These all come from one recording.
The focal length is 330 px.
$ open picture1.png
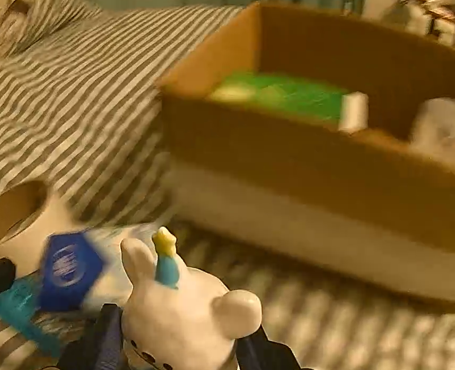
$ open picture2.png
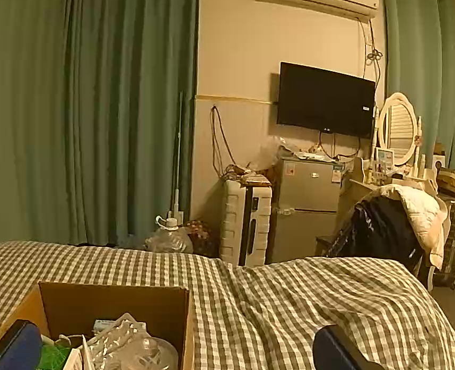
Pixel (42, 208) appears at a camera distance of 172.4 cm.
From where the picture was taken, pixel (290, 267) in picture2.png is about 68.7 cm away.
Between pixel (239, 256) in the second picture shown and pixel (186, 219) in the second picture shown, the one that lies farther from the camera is pixel (186, 219) in the second picture shown.
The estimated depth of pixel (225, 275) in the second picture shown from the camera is 65.3 cm.
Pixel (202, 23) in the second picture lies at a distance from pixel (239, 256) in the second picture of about 154.3 cm.
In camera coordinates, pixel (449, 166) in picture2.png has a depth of 223.2 cm.
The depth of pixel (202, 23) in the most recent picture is 206.0 cm.
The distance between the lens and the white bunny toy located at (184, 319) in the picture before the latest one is 8.9 cm.
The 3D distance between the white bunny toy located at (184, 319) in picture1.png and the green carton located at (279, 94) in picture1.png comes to 13.7 cm.
